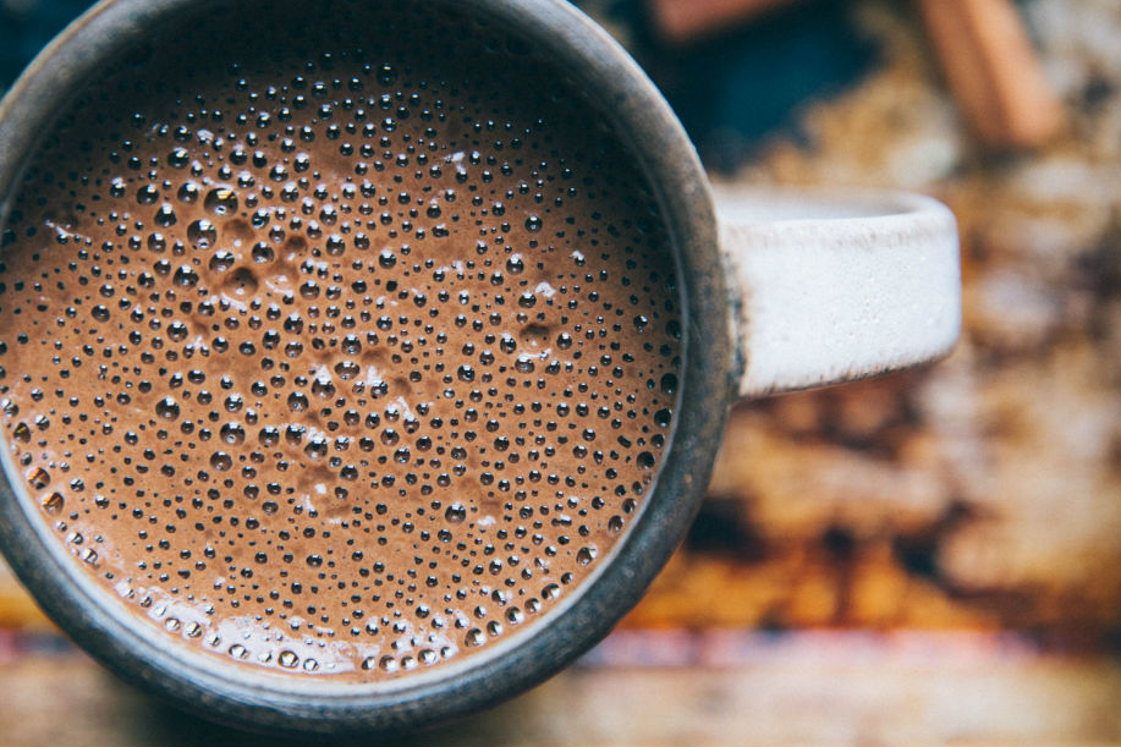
The distance from the camera to the mug handle is 0.100 m.
In camera coordinates, the point at (x=336, y=120) has a depth of 0.106 m.
The distance from the camera to the hot chocolate comes out to 0.106 m.
From the viewpoint of this photo, the point at (x=165, y=489) is 0.108 m away.
The camera is separated from the point at (x=153, y=274) by 0.105 m.
The estimated depth of the point at (x=835, y=347) from the camera is 0.101 m.
